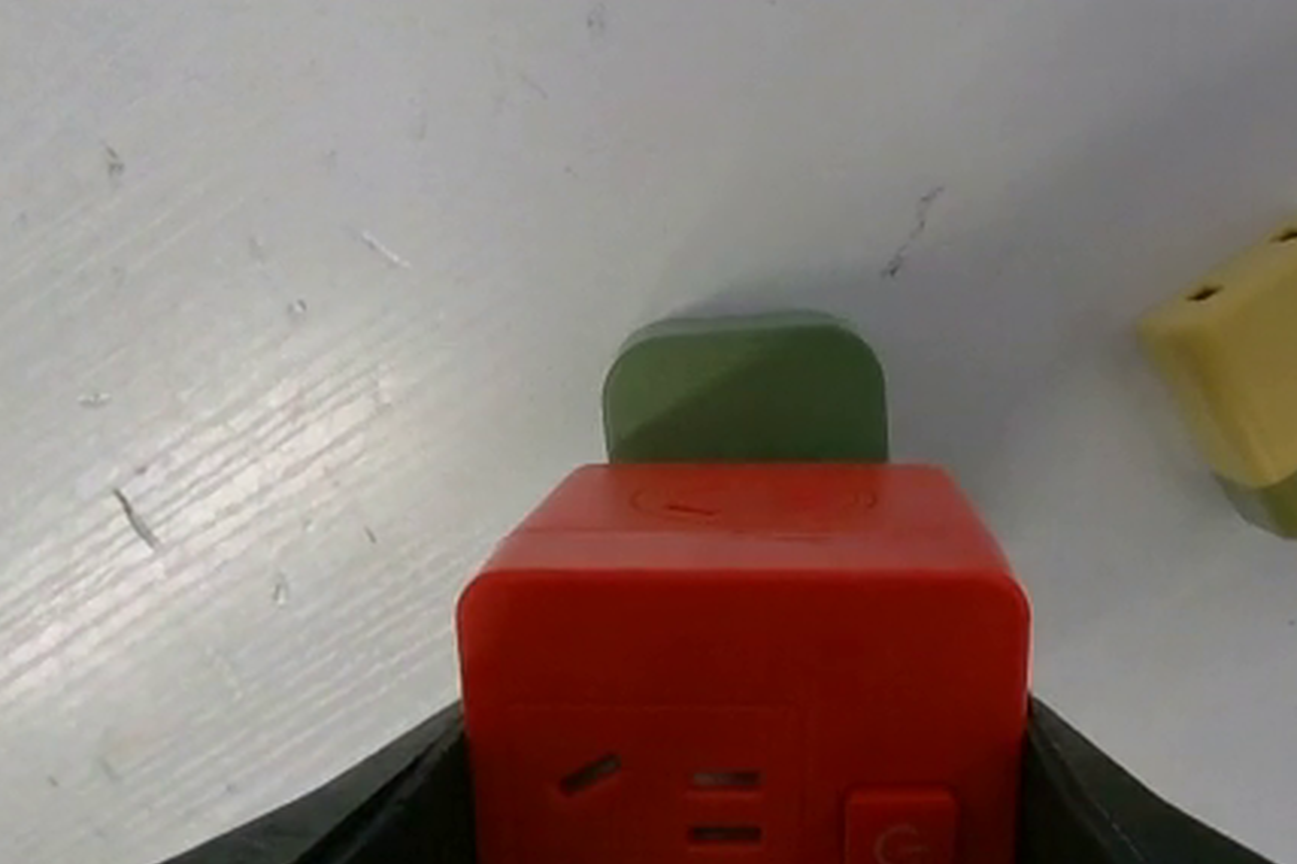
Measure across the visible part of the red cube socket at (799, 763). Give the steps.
Actual size ≈ 5.5 cm
Opposite edges: (474, 763), (1016, 763)
Size in pixels = 1016 - 474 = 542 px
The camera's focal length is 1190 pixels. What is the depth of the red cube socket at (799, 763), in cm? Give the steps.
Distance = focal length · actual size / size in pixels = 1190 · 5.5 / 542 = 12.1 cm
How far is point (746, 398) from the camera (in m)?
0.178
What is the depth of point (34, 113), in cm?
18.4
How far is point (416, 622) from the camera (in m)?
0.213
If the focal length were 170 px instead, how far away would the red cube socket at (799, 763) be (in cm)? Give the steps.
Distance = focal length · actual size / size in pixels = 170 · 5.5 / 542 = 1.7 cm
